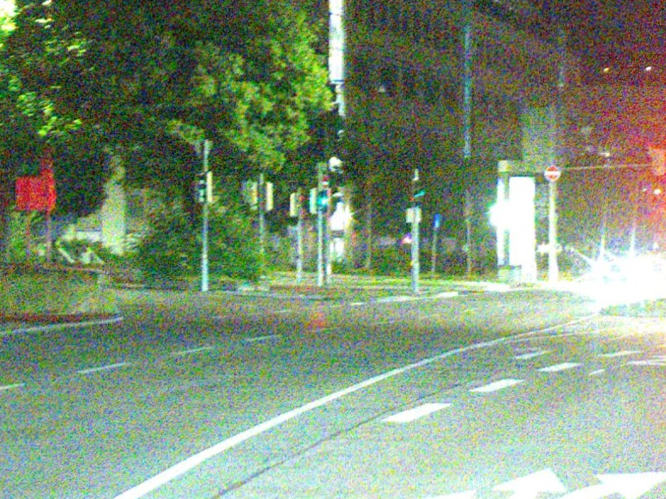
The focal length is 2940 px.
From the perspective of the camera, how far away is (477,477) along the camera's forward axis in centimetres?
1983

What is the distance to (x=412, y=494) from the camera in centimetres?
1857

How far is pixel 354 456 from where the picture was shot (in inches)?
848

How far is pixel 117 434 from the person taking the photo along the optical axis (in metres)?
23.7

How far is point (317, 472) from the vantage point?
20.2 meters

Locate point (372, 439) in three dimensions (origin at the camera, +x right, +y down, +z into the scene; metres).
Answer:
(0.32, 1.52, 23.68)

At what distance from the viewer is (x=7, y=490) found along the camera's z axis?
18071mm

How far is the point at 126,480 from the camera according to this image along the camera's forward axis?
19138 millimetres

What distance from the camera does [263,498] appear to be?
59.0 feet

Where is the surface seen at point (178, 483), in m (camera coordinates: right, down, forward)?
(-1.01, 1.51, 19.06)

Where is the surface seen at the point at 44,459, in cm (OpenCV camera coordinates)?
(-201, 145, 2046)

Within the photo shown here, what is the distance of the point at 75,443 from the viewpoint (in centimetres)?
2240
